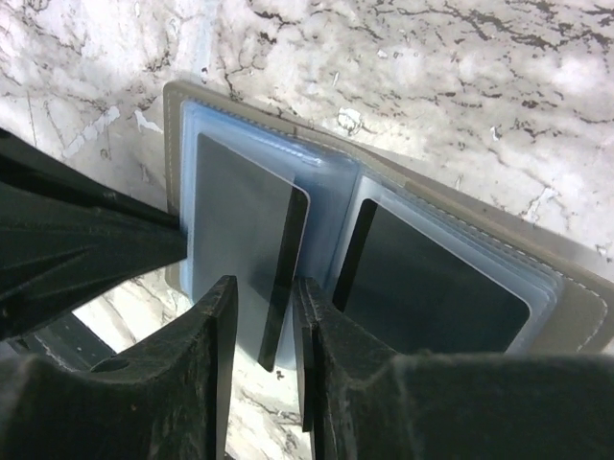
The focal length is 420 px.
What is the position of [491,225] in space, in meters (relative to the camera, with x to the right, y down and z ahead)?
(0.052, -0.001, 0.119)

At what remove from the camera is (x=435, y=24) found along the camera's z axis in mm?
110

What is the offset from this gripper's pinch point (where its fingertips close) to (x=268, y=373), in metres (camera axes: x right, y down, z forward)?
(-0.004, 0.050, 0.050)

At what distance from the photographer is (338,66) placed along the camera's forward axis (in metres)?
0.127

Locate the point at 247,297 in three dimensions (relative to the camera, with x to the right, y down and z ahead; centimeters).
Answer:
(-2.5, 2.8, 16.8)

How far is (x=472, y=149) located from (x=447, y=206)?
18 millimetres

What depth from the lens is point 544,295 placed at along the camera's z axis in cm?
11.5

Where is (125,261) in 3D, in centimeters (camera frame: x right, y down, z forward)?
(-7.4, 1.3, 16.4)

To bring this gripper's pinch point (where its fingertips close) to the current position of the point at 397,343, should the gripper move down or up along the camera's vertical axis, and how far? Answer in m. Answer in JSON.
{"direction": "down", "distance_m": 0.019}

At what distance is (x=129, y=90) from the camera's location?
0.583 ft

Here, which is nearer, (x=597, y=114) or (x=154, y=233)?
(x=597, y=114)

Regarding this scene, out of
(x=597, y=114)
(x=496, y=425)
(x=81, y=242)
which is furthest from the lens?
(x=81, y=242)

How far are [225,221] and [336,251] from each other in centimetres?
4.5

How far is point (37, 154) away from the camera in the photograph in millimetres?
146

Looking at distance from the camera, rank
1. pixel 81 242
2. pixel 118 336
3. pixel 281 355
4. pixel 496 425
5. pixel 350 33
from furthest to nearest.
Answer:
pixel 118 336 → pixel 281 355 → pixel 81 242 → pixel 350 33 → pixel 496 425

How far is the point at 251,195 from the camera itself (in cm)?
14.8

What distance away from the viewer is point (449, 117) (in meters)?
0.116

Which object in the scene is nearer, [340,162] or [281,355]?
[340,162]

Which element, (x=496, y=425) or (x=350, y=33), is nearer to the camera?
(x=496, y=425)

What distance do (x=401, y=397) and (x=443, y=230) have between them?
0.313 feet

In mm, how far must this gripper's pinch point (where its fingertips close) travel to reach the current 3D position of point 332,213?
36

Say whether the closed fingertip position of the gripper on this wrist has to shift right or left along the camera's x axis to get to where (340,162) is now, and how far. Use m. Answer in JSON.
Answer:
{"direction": "right", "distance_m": 0.025}

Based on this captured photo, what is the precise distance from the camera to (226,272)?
17.0 centimetres

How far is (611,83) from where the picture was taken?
96mm

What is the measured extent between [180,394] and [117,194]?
12.0 cm

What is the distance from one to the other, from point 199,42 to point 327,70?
0.054m
